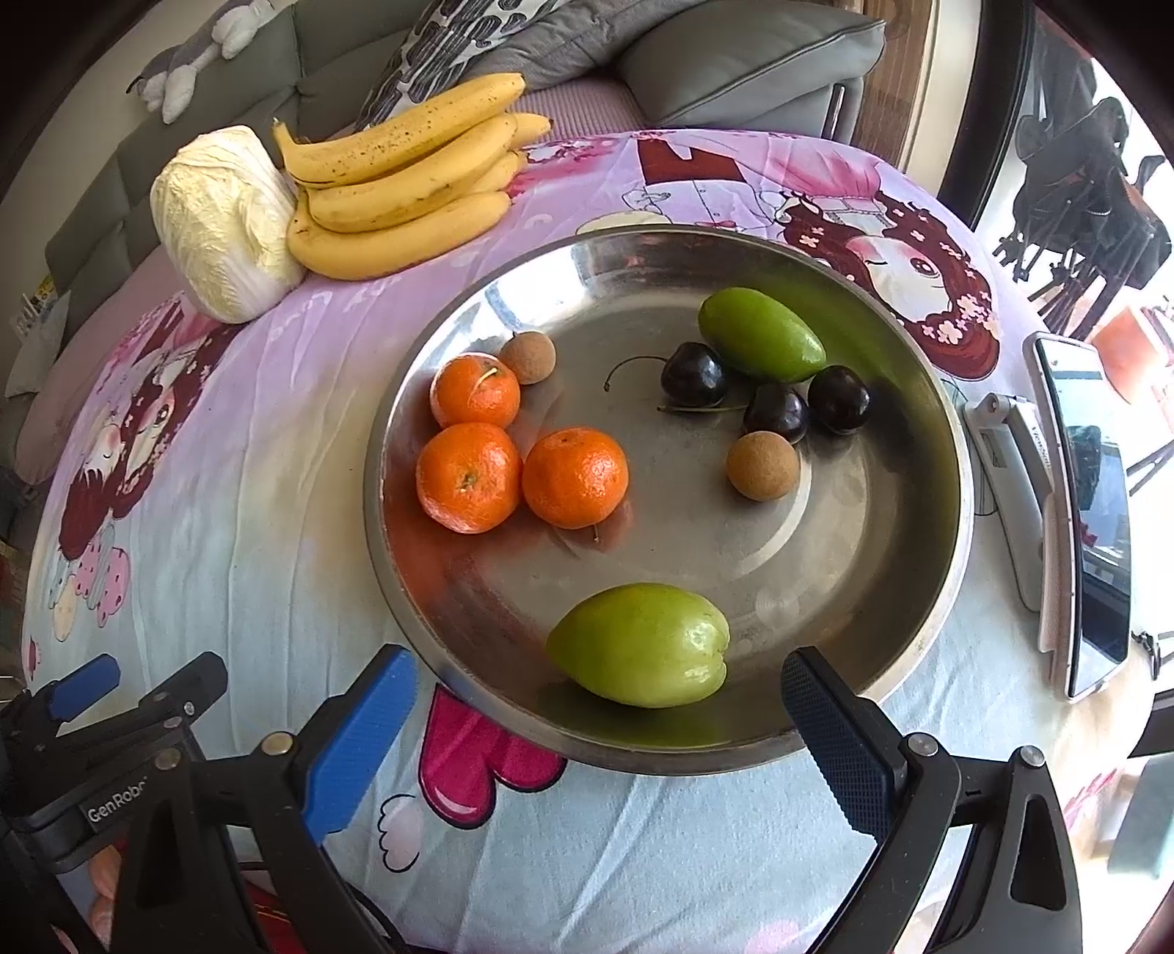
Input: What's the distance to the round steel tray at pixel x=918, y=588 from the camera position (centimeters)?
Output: The camera is 12.1 centimeters from the round steel tray at pixel x=918, y=588.
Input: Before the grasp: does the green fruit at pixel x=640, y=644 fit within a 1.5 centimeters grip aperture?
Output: no
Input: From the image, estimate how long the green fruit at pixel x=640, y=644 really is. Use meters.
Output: 0.053 meters, roughly.
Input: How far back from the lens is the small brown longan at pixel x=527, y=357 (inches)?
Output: Approximately 7.1 inches.
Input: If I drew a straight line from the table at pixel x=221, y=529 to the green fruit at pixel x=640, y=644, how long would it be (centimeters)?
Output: roughly 23.1 centimeters
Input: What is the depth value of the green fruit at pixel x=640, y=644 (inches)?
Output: The depth is 4.6 inches.
